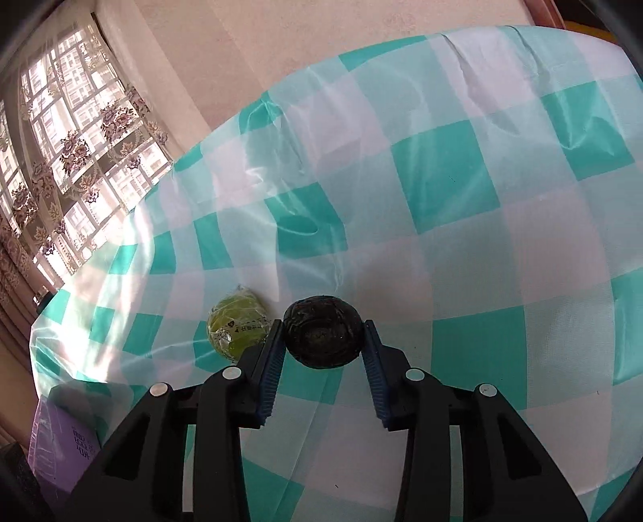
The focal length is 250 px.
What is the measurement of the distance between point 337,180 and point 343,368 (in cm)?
12.4

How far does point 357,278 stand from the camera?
17.8cm

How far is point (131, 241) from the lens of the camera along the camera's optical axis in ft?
1.050

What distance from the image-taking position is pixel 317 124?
14.4cm

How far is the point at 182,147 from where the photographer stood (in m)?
0.793

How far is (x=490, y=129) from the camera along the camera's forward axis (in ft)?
0.342

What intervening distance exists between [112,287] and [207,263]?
211 millimetres

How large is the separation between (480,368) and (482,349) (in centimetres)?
1.0

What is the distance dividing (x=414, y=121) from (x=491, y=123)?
4.9 centimetres

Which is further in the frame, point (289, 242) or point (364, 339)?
point (289, 242)

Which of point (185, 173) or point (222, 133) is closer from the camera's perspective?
point (222, 133)

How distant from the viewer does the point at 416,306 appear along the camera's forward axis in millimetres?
147

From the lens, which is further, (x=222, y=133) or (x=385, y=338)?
(x=222, y=133)

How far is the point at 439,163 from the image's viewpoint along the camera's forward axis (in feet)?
0.411

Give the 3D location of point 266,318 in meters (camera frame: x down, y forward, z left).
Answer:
(0.044, 0.202, 0.048)

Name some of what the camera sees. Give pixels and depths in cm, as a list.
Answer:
- dark round fruit (322, 337): 10.8 cm

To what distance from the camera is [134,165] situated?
75.9 centimetres

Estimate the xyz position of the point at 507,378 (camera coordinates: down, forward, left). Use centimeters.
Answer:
(5.7, 9.1, -9.4)
